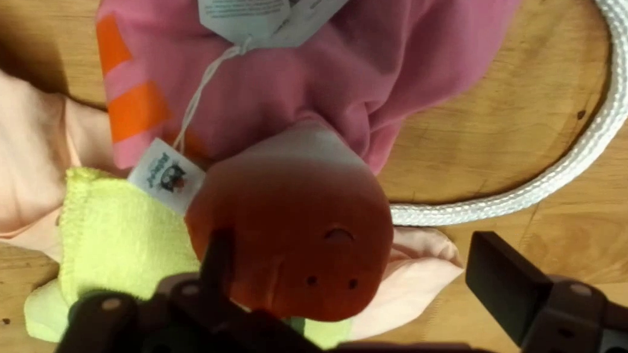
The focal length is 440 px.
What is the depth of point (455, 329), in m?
0.37
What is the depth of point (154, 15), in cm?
15.8
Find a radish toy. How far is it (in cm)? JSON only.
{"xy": [296, 211], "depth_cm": 14.3}
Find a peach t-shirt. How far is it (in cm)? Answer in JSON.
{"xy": [9, 146], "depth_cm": 19.8}
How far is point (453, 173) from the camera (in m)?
0.27
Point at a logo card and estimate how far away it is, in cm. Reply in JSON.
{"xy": [167, 175], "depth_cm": 15.8}
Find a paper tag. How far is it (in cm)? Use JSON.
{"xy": [242, 9], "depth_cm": 16.1}
